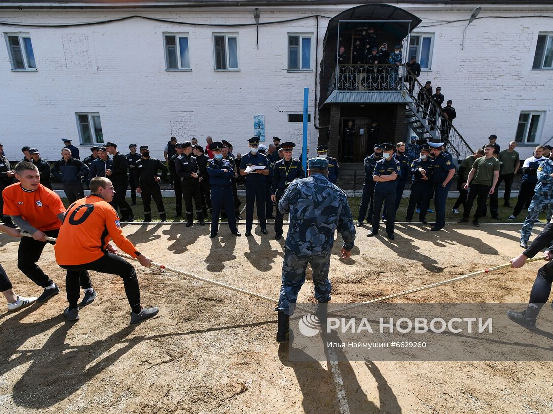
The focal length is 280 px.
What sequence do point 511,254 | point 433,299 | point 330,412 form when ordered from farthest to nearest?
1. point 511,254
2. point 433,299
3. point 330,412

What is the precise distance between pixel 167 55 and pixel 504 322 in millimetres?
15596

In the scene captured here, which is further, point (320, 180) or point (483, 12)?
point (483, 12)

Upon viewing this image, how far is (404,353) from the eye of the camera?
300 cm

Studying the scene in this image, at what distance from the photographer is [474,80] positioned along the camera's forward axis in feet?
41.2

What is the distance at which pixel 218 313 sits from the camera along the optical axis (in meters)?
3.82

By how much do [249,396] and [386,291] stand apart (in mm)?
2571

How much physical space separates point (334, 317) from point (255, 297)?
1177 mm

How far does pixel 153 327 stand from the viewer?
3.58 meters

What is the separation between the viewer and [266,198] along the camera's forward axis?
24.1 ft

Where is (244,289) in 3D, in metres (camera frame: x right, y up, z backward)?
(-0.47, -1.24, -4.22)

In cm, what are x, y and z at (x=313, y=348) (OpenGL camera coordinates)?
(42, -159, -315)

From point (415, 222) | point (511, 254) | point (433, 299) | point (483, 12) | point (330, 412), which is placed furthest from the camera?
point (483, 12)

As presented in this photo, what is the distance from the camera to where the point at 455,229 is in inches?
276

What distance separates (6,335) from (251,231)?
14.8ft

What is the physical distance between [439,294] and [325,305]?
6.26 feet

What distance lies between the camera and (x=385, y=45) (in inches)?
440

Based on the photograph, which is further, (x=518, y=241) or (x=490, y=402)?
(x=518, y=241)

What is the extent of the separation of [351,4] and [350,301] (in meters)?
13.3

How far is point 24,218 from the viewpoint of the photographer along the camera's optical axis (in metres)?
3.96

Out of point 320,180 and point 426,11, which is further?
point 426,11

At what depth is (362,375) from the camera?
8.97 feet

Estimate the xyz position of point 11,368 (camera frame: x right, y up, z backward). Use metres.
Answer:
(-2.69, -1.64, -2.99)
